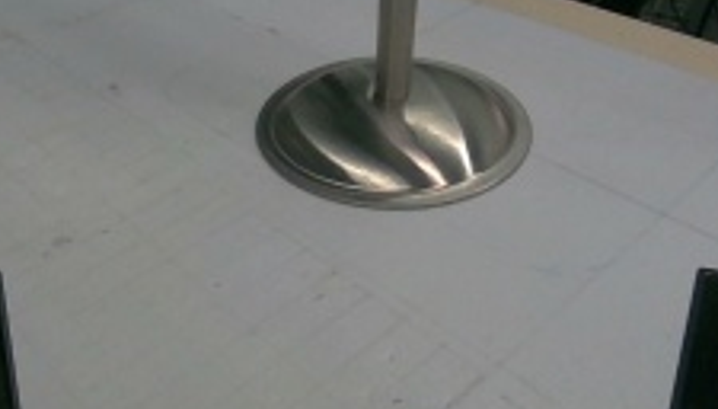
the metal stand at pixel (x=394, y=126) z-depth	37.6 centimetres
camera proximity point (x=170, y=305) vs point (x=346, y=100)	point (x=170, y=305)
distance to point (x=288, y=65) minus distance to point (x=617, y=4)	-127.6 centimetres
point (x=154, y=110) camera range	40.4 centimetres
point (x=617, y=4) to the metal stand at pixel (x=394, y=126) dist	151.7 centimetres
